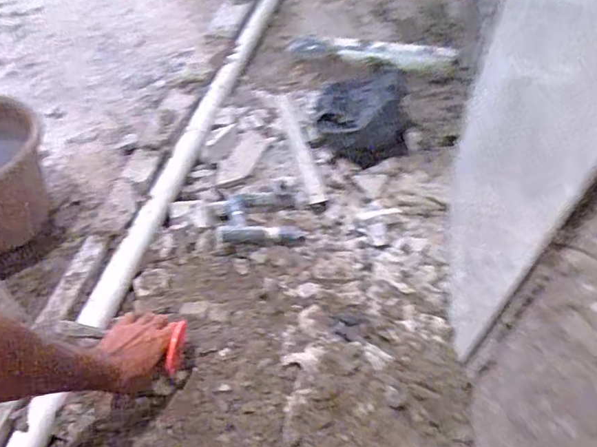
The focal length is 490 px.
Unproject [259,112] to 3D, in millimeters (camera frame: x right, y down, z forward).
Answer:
(-98, -276, 1219)

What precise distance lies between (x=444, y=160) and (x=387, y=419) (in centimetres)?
64.8

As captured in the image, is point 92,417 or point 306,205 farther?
point 306,205

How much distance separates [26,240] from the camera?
95.7 cm

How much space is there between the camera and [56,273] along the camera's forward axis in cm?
89.5

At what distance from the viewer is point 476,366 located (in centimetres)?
65.6

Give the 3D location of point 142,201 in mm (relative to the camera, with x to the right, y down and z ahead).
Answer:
(-310, -44, 971)

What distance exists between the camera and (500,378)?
1.936 feet

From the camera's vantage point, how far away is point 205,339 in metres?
0.800

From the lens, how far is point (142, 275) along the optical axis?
2.880 feet

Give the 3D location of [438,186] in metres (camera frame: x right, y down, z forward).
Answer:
(0.298, -0.079, 1.049)

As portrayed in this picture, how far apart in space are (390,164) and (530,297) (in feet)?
1.966

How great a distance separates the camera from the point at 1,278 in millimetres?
908

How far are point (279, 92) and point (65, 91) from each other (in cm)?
57.7

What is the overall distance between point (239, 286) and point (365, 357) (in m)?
0.277

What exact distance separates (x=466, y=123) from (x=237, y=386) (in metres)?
0.747

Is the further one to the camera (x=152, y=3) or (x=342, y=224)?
(x=152, y=3)

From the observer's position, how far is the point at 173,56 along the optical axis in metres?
1.412

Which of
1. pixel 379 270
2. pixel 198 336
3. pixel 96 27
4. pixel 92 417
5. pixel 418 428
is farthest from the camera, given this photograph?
pixel 96 27

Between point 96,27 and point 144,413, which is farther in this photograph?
point 96,27

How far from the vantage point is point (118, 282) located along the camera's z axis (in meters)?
0.868

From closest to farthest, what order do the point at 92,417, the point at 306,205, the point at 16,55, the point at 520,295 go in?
the point at 520,295
the point at 92,417
the point at 306,205
the point at 16,55

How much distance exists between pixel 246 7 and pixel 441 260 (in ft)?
3.686
